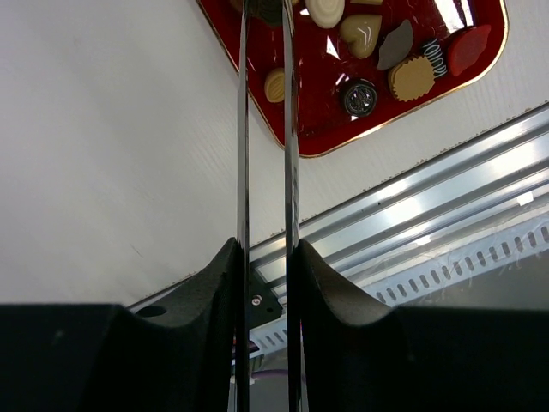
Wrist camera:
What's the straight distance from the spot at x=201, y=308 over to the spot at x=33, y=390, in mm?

47 mm.

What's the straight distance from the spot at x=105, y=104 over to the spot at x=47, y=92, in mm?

48 mm.

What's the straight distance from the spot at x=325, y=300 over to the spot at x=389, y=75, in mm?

202 mm.

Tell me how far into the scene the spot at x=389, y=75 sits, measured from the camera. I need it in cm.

23.3 cm.

